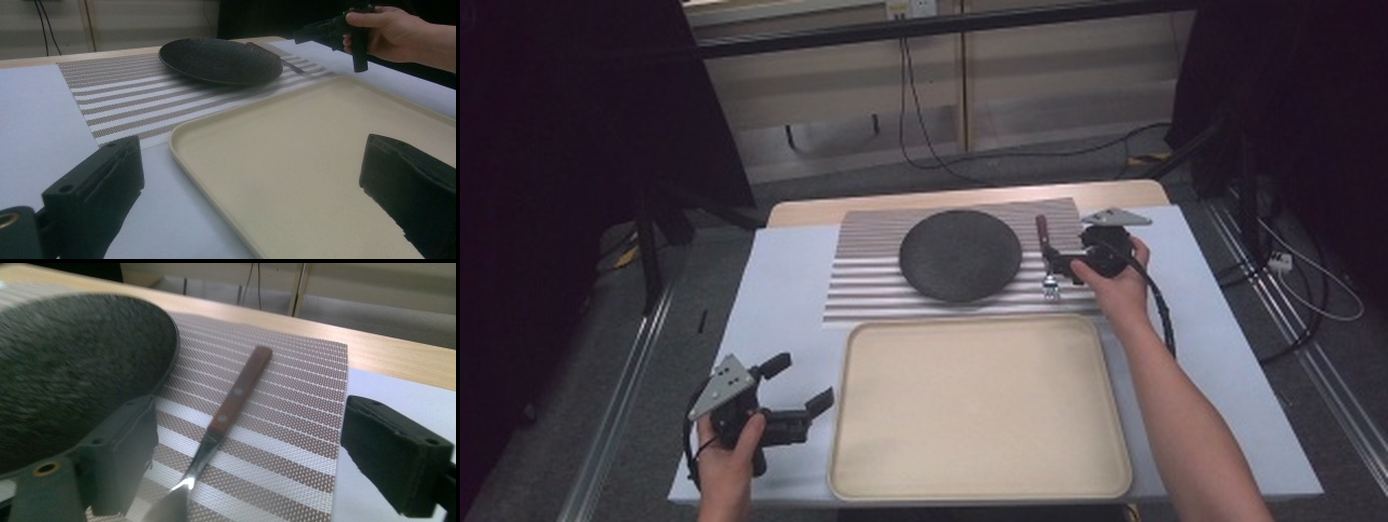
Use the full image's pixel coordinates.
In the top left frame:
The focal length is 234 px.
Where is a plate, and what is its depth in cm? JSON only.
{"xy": [221, 60], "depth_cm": 43.4}
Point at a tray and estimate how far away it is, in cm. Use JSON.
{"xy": [300, 157], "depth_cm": 24.6}
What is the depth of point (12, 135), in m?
0.220
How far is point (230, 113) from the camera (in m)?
0.284
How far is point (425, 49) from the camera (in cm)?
34.6
